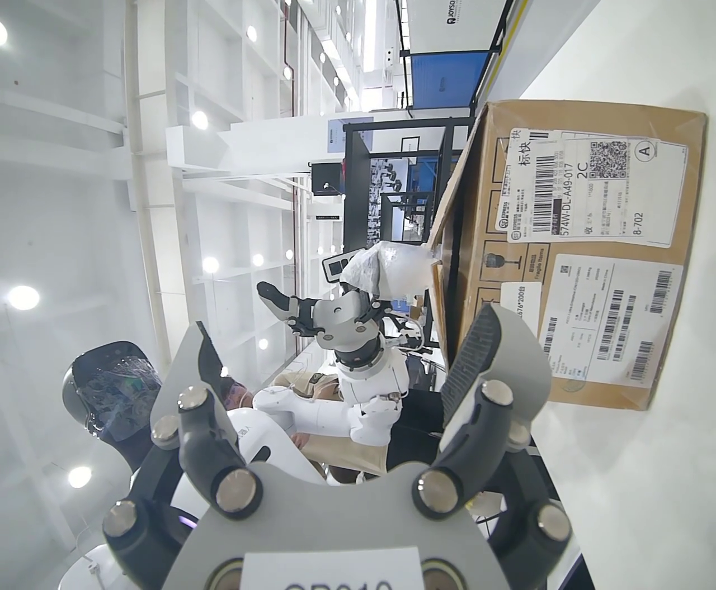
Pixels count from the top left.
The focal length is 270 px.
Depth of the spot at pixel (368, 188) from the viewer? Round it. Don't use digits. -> one hundred twenty-five centimetres
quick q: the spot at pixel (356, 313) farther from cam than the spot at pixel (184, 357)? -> yes
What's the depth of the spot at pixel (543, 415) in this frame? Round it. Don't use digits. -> thirty-nine centimetres
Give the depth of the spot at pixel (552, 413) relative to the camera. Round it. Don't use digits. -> thirty-six centimetres
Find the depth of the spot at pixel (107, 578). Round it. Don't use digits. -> thirty-one centimetres
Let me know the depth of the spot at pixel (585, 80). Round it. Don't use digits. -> thirty-one centimetres
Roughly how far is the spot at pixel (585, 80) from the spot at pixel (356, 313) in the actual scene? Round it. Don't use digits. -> forty-three centimetres
